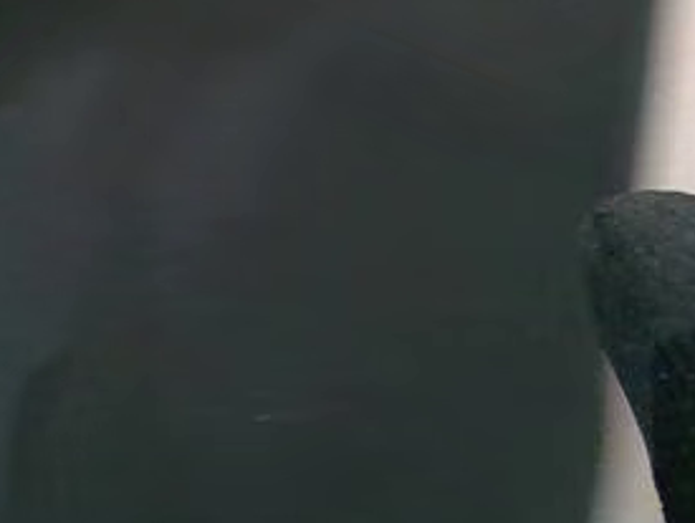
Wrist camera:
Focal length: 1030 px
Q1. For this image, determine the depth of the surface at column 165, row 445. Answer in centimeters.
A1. About 15.9 cm

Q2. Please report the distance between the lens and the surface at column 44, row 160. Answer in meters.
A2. About 0.184 m

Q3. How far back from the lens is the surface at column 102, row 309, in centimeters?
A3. About 17.2 cm

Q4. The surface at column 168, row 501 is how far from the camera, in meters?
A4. About 0.153 m

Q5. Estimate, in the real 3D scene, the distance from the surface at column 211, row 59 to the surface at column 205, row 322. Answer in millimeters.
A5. About 60 mm

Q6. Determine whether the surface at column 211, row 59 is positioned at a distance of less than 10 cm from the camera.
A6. No

